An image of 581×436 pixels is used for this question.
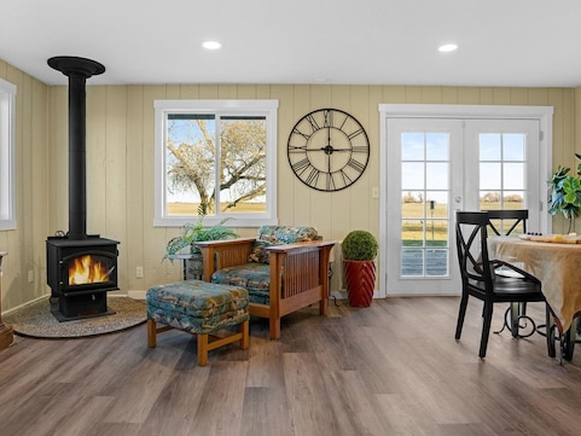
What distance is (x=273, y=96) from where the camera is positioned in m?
4.50

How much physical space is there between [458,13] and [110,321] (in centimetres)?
363

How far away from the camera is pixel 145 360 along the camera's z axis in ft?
8.93

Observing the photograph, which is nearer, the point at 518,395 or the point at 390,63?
the point at 518,395

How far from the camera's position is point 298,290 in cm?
356

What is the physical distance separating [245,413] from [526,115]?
4393 millimetres

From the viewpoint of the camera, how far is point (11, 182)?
3868 millimetres

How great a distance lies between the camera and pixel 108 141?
4439 millimetres

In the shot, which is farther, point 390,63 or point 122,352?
point 390,63

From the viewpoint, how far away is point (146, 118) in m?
4.46

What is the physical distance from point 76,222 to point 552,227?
4.99 metres

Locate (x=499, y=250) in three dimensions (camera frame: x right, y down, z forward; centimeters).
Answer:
(142, 22, 287)

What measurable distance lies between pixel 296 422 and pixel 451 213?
3339mm

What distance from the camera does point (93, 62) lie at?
3683mm

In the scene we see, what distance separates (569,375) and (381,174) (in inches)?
101

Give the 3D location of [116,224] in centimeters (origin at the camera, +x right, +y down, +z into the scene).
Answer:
(-191, 6, 447)

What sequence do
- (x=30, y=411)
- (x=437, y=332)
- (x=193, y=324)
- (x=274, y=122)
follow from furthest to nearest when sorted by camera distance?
(x=274, y=122) > (x=437, y=332) > (x=193, y=324) > (x=30, y=411)

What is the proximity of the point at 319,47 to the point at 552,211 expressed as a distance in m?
3.05

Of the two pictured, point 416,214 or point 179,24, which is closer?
point 179,24

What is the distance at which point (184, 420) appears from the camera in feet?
6.47

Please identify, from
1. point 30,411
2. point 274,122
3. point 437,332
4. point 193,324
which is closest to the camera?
point 30,411

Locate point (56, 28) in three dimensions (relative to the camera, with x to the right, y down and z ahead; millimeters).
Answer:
(-1761, -1424, 3025)

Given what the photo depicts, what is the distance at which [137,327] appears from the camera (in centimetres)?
343
